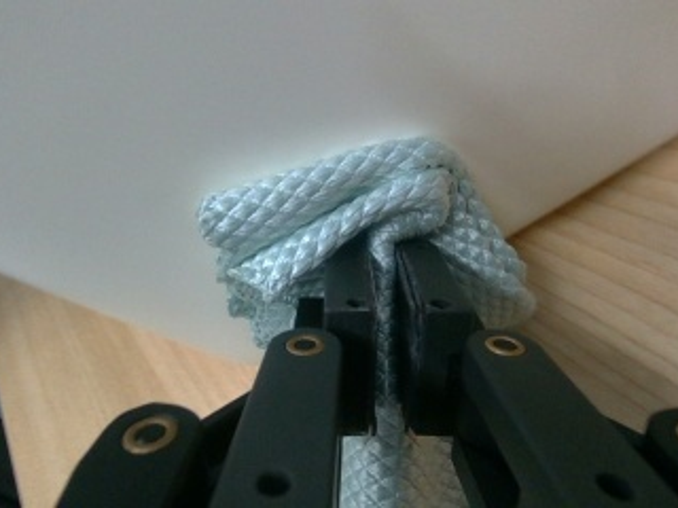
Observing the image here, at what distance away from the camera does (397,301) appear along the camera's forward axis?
0.299 feet

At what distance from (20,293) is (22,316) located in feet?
0.068

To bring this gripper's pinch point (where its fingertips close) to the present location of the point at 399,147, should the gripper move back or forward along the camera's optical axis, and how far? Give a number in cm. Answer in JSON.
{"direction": "back", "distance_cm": 2.1}

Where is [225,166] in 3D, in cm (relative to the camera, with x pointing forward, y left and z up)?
(8.8, 2.2, 1.7)

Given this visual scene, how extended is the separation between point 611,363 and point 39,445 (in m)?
0.227

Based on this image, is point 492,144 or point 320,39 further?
point 492,144

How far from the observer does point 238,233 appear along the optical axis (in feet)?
0.300

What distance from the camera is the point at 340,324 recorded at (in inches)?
3.00

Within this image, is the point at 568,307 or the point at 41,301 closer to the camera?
the point at 568,307

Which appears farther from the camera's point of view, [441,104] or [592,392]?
[592,392]

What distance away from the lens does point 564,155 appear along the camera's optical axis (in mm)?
128

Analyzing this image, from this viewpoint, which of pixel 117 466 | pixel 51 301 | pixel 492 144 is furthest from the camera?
pixel 51 301

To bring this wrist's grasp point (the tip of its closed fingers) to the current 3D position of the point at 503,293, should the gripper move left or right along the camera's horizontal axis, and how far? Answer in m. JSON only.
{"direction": "right", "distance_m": 0.031}

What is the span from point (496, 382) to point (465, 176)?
0.170 feet

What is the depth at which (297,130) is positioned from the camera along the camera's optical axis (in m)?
0.087

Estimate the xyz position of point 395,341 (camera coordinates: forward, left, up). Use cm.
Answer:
(8.9, -1.1, -1.7)

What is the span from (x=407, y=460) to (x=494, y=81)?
7.6 cm

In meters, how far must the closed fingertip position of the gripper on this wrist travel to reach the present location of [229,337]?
0.043

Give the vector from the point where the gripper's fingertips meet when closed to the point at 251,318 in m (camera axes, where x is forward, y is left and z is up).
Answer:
(0.001, 0.029, -0.010)

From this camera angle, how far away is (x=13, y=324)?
0.257 m

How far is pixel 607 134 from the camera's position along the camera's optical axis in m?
0.127

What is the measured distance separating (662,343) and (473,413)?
0.241 feet

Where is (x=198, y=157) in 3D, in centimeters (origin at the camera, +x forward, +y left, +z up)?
(8.5, 2.6, 1.8)

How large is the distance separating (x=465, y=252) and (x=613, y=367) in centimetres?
5.4

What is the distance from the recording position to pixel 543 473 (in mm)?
49

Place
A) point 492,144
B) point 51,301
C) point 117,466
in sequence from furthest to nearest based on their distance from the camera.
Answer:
1. point 51,301
2. point 492,144
3. point 117,466

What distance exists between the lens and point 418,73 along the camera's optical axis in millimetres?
86
